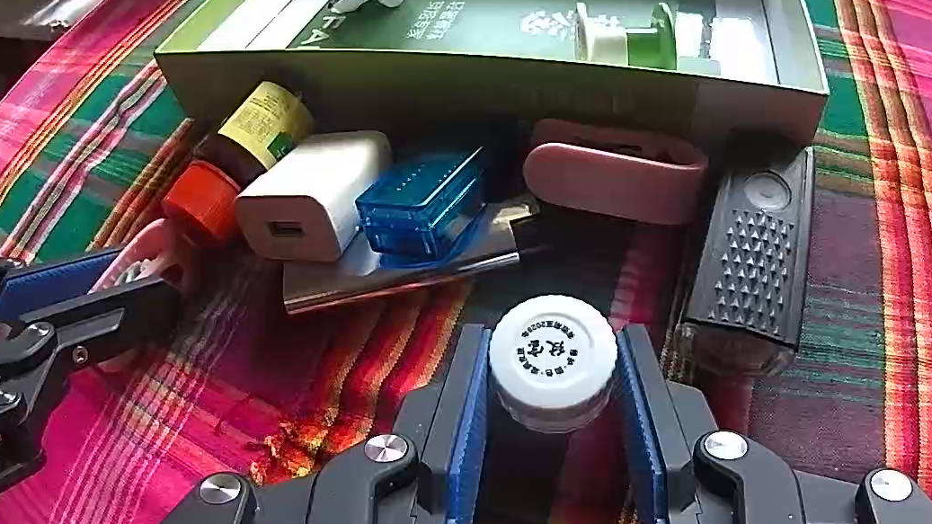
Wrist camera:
[request] Going by the picture, should the pink case seen at (615, 172) be shifted right or left to make it less off-centre? Answer in JSON.
[reply] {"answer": "left"}
[request] Is the pink case seen at (615, 172) lost if only the right half of the frame is kept? Answer in JSON.
[reply] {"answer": "no"}
